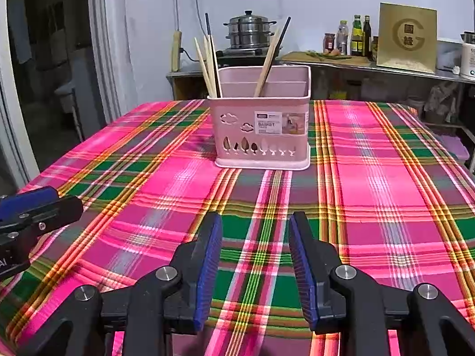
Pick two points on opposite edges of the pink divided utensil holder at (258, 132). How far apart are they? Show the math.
True size: about 13.8 cm
Opposite edges: (211, 117), (308, 117)
Apparent size = 308 - 211 = 97 px
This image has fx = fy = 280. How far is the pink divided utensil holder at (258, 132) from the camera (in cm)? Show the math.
Distance = focal length * true size / apparent size = 280 * 13.8 / 97 = 39.8 cm
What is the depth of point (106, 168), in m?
0.44
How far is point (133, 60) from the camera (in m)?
1.23
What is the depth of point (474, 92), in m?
1.23
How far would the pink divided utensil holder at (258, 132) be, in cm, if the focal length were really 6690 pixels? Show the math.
Distance = focal length * true size / apparent size = 6690 * 13.8 / 97 = 951.8 cm
